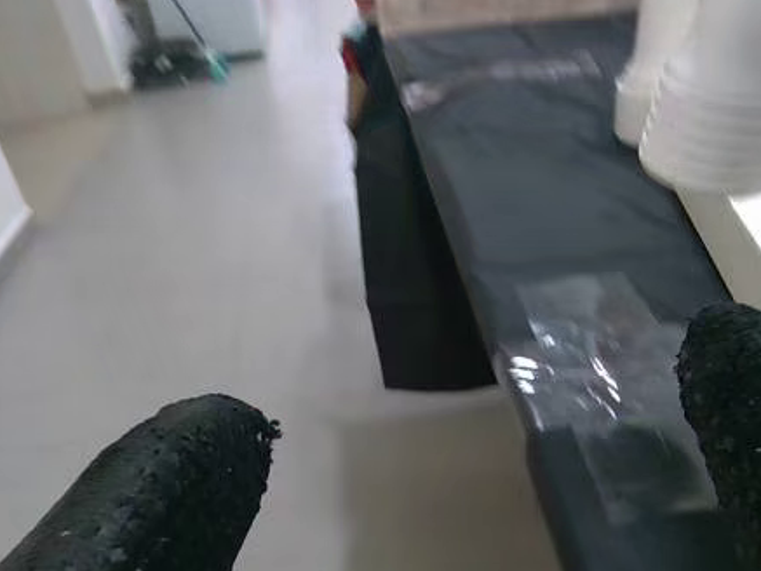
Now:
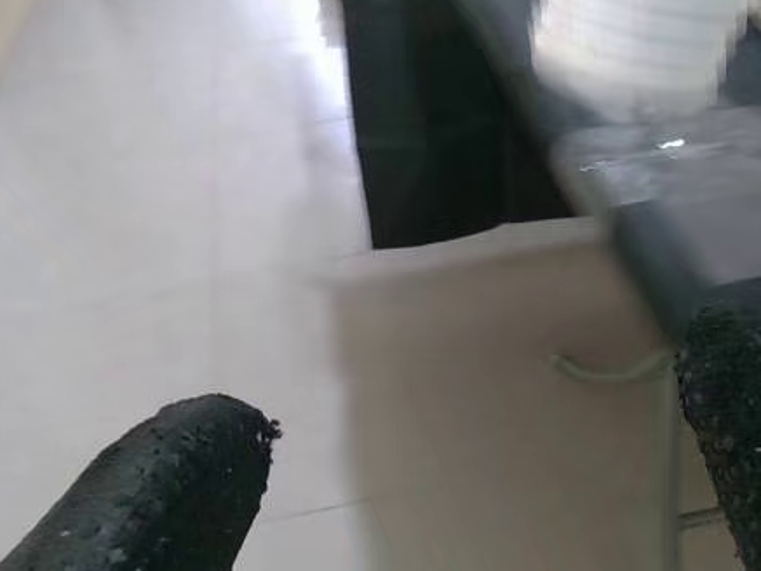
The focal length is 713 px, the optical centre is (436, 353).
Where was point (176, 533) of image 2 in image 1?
on the gripper
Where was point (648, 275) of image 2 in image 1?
[557, 500]
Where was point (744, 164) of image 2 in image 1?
[657, 389]
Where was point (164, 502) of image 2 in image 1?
on the gripper
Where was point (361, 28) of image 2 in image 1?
[373, 195]
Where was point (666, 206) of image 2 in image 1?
[578, 430]
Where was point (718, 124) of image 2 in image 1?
[639, 346]
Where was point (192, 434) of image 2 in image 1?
on the gripper
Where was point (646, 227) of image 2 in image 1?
[559, 450]
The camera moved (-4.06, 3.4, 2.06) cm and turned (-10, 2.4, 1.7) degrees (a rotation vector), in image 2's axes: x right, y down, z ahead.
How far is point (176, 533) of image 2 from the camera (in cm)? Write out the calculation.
Match in image 1: it moves with the camera, so can't triangulate
Estimated depth ≈ 7.2 cm
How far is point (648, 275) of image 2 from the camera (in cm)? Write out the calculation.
Match in image 1: (557, 500)
Lens distortion: small
Corrected for the turn = (557, 500) rotated by (10, -2.4, -1.7) degrees = (527, 370)
Parallax in x = 527 - 648 = -121 px
Pixels from centre = 527 - 436 = 91 px
Depth = (focal length * move right - pixels from centre * move ahead) / parallax = (713 * (-4.06) - 91 * 2.06) / (-121) = (-2894.78 - 187.46) / (-121) = -3082.24 / (-121) = 25.5 cm
